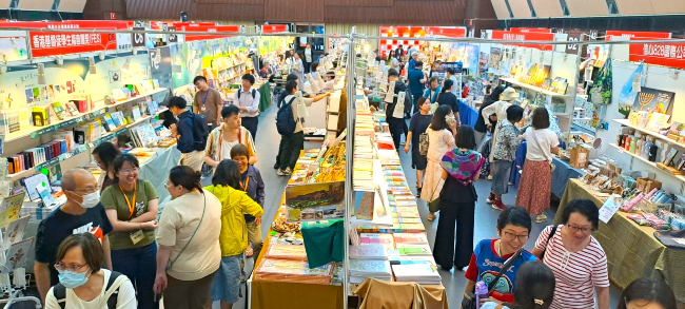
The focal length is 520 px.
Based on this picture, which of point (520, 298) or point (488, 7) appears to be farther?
point (488, 7)

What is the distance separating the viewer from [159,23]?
48.0ft

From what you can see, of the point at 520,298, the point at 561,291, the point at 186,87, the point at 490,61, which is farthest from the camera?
the point at 490,61

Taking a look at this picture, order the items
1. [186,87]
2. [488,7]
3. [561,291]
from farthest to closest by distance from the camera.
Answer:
[488,7] → [186,87] → [561,291]

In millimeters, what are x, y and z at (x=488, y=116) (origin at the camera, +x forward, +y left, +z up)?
(8273, -2318, 602)

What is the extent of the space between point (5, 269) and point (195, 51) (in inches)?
292

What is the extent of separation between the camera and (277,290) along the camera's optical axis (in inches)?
143

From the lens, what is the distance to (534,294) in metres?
2.40

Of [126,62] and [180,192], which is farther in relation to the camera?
[126,62]

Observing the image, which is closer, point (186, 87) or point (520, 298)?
point (520, 298)

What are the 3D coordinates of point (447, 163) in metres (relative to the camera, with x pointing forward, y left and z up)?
(4.94, -0.99, -0.09)

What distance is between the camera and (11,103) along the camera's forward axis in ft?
17.8

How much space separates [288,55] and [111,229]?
16962mm

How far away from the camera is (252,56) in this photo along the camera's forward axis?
1588cm

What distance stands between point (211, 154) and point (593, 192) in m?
4.22

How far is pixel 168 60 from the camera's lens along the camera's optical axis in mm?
9234

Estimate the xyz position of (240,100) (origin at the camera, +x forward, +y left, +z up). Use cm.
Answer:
(864, 169, 89)

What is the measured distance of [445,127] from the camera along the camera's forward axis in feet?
20.2

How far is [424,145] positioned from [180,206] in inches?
141

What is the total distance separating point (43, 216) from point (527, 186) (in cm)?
537

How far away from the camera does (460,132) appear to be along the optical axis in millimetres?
4930

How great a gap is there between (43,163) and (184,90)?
4535 mm

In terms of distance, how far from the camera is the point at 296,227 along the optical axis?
14.4ft
